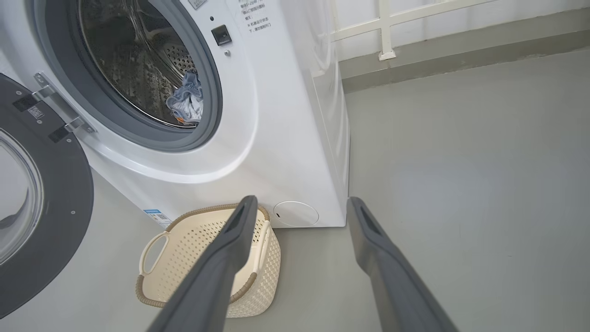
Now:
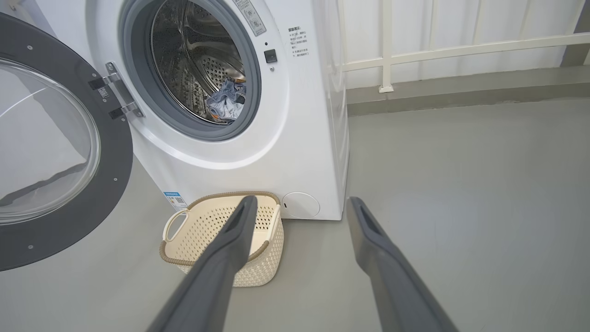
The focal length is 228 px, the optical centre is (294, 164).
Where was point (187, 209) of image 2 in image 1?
[166, 231]
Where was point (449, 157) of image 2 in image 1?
[468, 131]
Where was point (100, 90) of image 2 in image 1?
[31, 110]
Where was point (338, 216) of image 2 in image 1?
[342, 222]
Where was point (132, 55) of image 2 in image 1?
[58, 60]
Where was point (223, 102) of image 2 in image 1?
[187, 100]
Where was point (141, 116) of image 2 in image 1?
[92, 131]
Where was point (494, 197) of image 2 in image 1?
[529, 179]
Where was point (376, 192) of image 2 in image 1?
[385, 184]
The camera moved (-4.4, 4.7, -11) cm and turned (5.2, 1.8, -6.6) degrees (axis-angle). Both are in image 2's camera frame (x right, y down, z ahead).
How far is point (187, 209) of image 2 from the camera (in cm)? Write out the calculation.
Same point in image 1: (166, 231)
Lens distortion: small
Corrected for the turn = (166, 231) rotated by (-5.2, -1.8, 6.6) degrees = (144, 239)
Shift in x = 144 - 187 = -43 px
Pixels from centre = 144 - 294 = -150 px
Depth = (focal length * move right - pixels from centre * move ahead) / shift = (228 * (-4.4) - (-150) * (-11)) / (-43) = (-1003.2 - 1650) / (-43) = -2653.2 / (-43) = 61.7 cm
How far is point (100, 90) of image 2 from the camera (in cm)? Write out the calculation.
Same point in image 1: (31, 110)
Lens distortion: too large to triangulate
Depth by eye: about 48.9 cm
